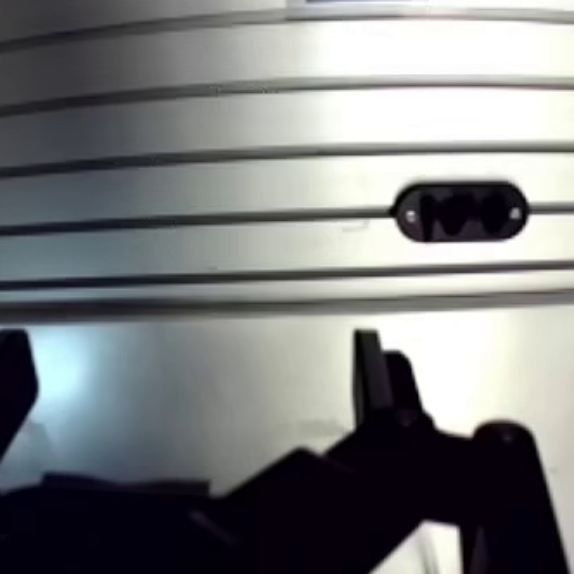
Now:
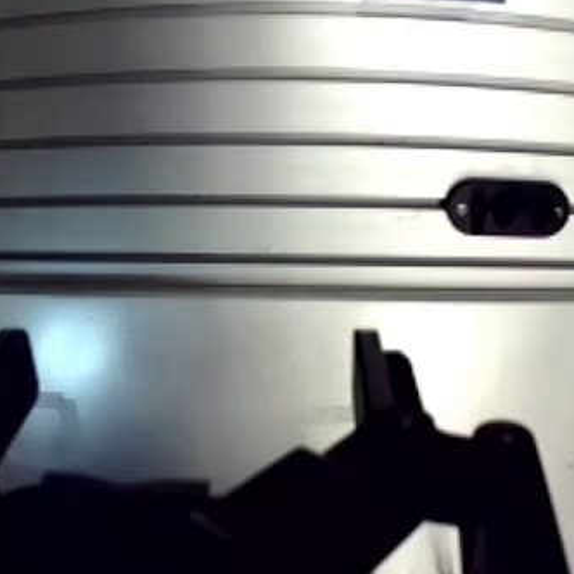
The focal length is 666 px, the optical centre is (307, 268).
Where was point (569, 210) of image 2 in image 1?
[528, 209]
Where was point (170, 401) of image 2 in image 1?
[133, 422]
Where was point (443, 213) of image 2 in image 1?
[392, 221]
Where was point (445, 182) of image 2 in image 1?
[392, 189]
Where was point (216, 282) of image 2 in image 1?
[172, 303]
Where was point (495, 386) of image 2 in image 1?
[463, 394]
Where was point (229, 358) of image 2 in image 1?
[186, 378]
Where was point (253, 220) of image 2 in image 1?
[196, 240]
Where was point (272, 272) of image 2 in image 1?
[221, 290]
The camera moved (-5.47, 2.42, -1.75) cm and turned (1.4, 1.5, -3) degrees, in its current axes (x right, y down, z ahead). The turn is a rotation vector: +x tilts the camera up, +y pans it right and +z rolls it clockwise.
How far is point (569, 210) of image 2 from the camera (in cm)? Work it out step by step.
Same point in image 1: (528, 209)
Lens distortion: too large to triangulate
Estimated depth ≈ 50.9 cm
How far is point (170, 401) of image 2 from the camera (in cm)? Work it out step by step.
Same point in image 1: (133, 422)
Lens distortion: too large to triangulate
Estimated depth ≈ 58.5 cm
